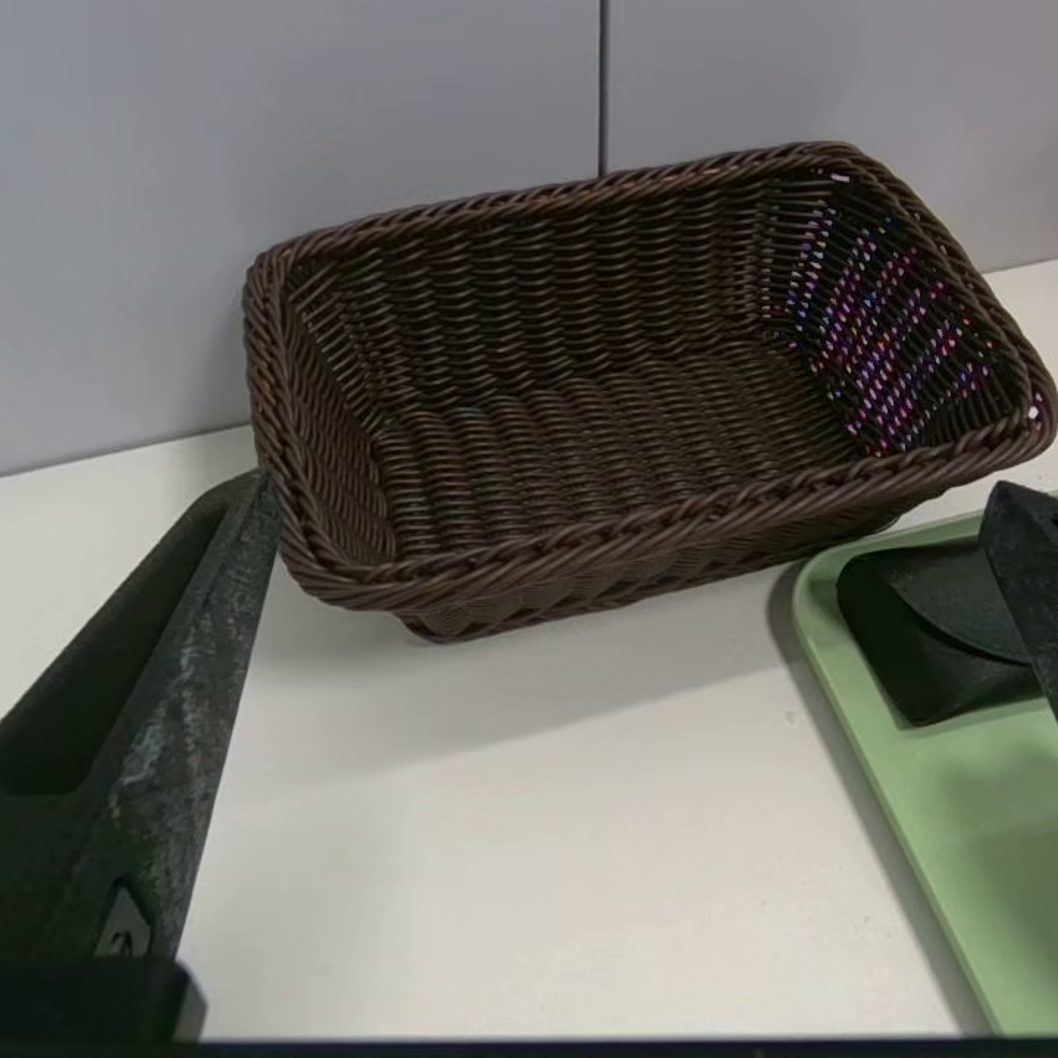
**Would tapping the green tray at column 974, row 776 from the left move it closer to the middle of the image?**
no

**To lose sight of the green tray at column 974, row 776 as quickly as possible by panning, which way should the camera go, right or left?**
left

